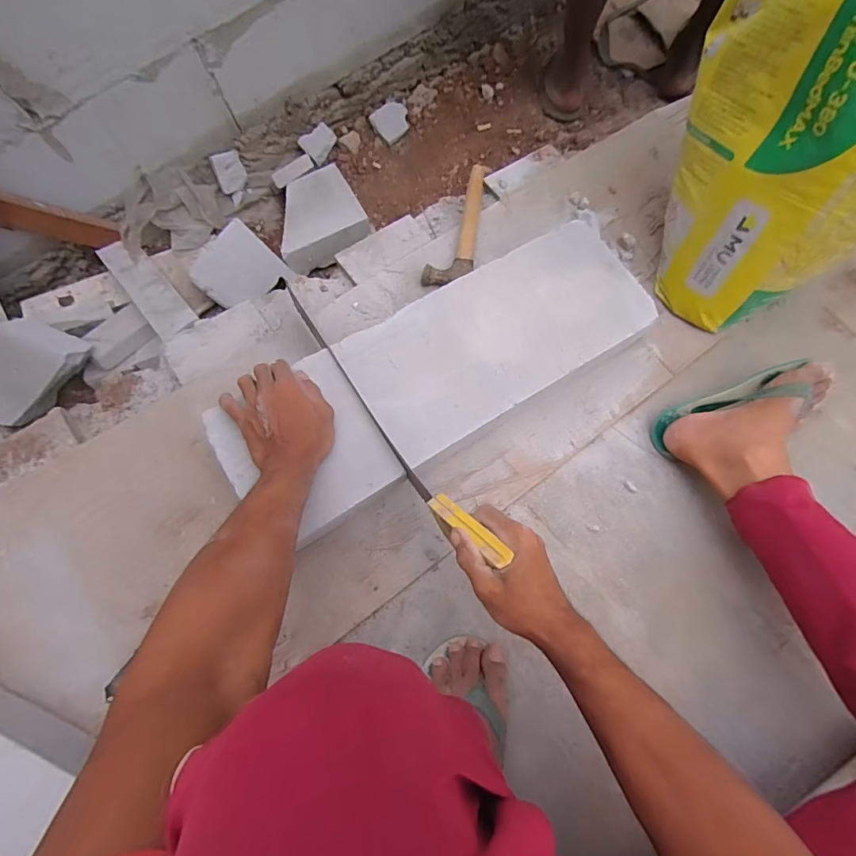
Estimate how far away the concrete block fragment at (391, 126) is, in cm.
105.1
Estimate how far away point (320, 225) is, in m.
0.927
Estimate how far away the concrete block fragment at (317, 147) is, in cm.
102.2
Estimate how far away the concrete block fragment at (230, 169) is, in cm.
99.3
